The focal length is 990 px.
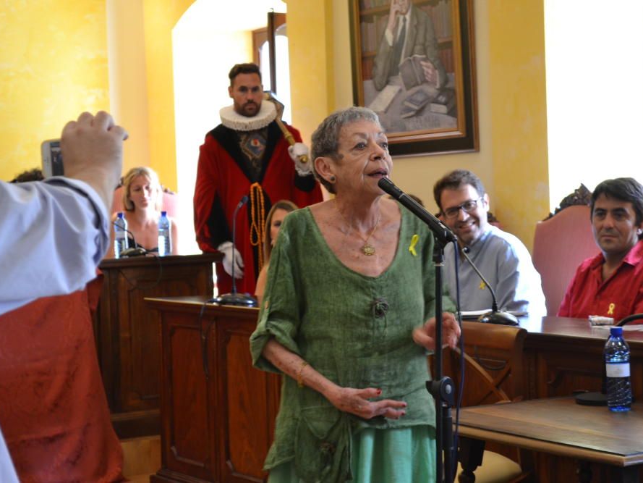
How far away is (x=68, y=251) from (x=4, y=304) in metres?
0.10

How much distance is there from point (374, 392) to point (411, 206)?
0.44m

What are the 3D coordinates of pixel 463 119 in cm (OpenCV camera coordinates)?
(82, -70, 570)

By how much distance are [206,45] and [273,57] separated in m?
1.31

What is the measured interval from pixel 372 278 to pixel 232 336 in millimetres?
2099

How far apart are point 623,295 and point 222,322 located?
5.57 ft

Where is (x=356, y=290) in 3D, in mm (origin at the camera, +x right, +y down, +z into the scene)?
(78, 111, 2239)

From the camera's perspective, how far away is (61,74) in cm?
813

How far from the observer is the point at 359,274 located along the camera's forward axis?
2.25 m

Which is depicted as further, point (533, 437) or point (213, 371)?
point (213, 371)

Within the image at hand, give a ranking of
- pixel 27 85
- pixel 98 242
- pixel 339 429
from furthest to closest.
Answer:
pixel 27 85
pixel 339 429
pixel 98 242

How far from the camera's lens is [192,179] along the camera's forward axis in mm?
8216

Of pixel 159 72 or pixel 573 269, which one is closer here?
pixel 573 269

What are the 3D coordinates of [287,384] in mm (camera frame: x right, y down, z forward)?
(-80, 338, 2339)

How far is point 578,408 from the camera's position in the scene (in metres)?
2.58

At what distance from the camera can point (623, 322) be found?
282cm

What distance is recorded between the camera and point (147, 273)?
5362mm

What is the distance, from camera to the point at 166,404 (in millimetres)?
4723

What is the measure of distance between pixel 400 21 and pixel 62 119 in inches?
131

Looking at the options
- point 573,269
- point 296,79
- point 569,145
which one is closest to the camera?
point 573,269

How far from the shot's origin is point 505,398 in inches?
118

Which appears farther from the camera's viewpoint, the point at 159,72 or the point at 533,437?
the point at 159,72

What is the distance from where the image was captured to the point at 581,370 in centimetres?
287
